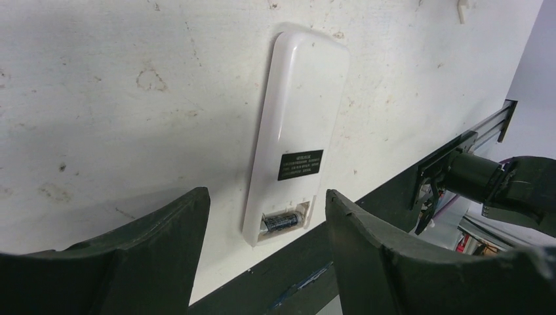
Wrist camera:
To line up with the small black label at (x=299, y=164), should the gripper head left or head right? right
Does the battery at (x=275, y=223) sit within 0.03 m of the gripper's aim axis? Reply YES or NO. NO
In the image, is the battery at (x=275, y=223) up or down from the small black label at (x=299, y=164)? down
